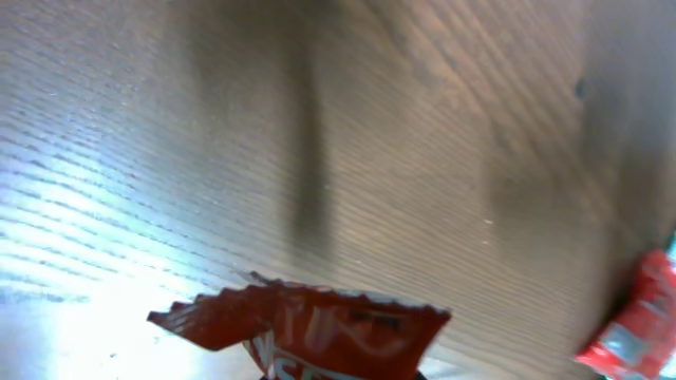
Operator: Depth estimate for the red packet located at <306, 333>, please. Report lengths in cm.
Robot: 7.0 cm
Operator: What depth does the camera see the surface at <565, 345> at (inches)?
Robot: 15.1 in
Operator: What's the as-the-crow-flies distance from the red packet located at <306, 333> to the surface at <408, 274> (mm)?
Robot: 194 mm
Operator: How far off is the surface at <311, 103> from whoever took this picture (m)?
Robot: 0.187 m
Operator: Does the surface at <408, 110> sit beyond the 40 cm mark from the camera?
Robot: no
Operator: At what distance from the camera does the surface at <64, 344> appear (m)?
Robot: 0.169 m
